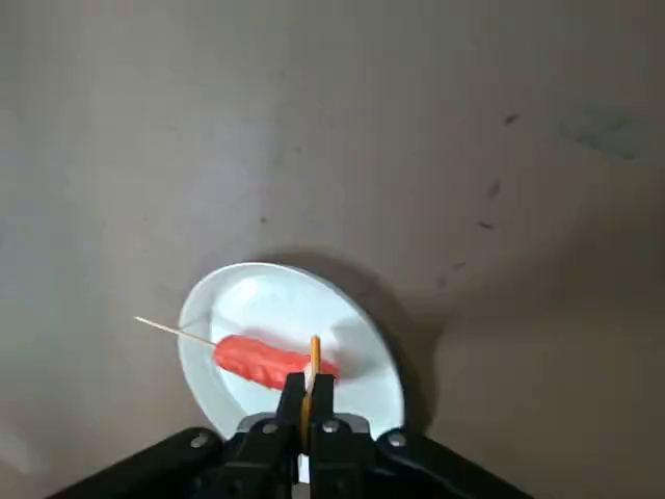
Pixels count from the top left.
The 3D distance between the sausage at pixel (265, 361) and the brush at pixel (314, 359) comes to 114 millimeters.
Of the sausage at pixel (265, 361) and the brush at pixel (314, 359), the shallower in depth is the brush.
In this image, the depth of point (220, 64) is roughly 253 millimeters.
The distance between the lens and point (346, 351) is 274 millimeters.
